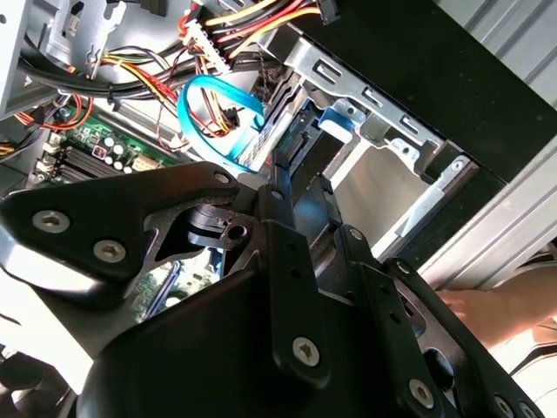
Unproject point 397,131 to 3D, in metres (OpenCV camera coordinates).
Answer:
(0.059, -0.037, 0.169)

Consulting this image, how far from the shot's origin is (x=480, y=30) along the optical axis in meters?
0.293

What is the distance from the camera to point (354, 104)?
0.159 m

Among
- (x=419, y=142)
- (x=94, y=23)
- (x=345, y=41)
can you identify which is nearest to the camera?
(x=345, y=41)

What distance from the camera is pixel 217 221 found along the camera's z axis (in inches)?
4.27

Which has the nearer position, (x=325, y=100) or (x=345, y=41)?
(x=345, y=41)

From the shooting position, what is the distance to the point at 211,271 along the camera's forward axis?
387 millimetres

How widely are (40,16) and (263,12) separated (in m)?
0.240

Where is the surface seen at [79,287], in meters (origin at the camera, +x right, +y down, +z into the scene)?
(-0.037, 0.015, 0.065)

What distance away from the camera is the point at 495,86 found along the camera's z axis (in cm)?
14.2

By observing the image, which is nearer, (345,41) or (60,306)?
(60,306)

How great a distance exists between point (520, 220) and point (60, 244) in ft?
1.495

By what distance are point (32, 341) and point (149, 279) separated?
1.123ft

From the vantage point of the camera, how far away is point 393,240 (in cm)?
18.8

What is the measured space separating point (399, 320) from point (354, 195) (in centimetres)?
21.4

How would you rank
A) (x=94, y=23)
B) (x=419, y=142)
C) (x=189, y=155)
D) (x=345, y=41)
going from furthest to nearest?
(x=189, y=155)
(x=94, y=23)
(x=419, y=142)
(x=345, y=41)

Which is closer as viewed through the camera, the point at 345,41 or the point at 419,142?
the point at 345,41

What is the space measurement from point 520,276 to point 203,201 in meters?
0.469

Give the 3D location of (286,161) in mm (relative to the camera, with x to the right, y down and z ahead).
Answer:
(4, -20, 151)

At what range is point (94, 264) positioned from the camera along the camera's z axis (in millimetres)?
65

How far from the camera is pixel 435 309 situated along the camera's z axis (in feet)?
0.350

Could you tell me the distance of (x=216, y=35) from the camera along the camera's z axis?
0.432 ft

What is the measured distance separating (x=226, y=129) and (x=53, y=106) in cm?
14.7
